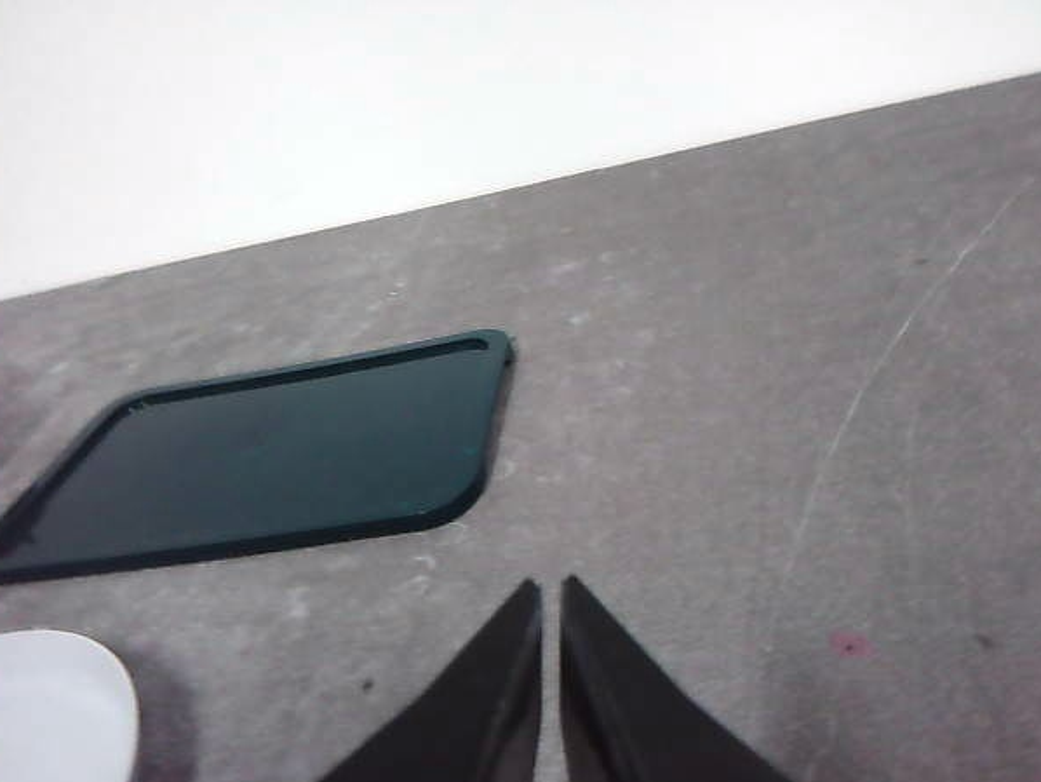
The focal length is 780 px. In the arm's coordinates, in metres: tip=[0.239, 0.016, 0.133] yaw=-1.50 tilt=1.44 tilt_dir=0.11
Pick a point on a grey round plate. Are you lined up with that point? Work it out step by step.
Grey round plate: at (44, 732)
Going straight down, the gripper lands: below the image
Error right in the image ≈ -0.222 m
Error up in the image ≈ 0.101 m
Image right, in the arm's axes = (cos(yaw), sin(yaw)) = (cos(-1.50), sin(-1.50)) = (0.071, -0.997)
Image up, in the arm's axes = (-sin(yaw), cos(yaw)) = (0.997, 0.071)
Move = error right × image right + error up × image up = -0.222 × (0.071, -0.997) + 0.101 × (0.997, 0.071) = (0.085, 0.229) m
New position = tip + move = (0.239, 0.016) + (0.085, 0.229) = (0.324, 0.245) m
Distance to move = √(0.085² + 0.229²) = 0.244 m
Lined up (within 0.02 m)? 0.244 ≥ 0.02, so no
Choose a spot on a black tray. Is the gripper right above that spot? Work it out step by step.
Black tray: at (263, 458)
Going straight down, the gripper lands: below the image
Error right in the image ≈ -0.182 m
Error up in the image ≈ 0.256 m
Image right, in the arm's axes = (cos(yaw), sin(yaw)) = (cos(-1.50), sin(-1.50)) = (0.071, -0.997)
Image up, in the arm's axes = (-sin(yaw), cos(yaw)) = (0.997, 0.071)
Move = error right × image right + error up × image up = -0.182 × (0.071, -0.997) + 0.256 × (0.997, 0.071) = (0.242, 0.200) m
New position = tip + move = (0.239, 0.016) + (0.242, 0.200) = (0.481, 0.216) m
Distance to move = √(0.242² + 0.200²) = 0.314 m
Lined up (within 0.02 m)? 0.314 ≥ 0.02, so no
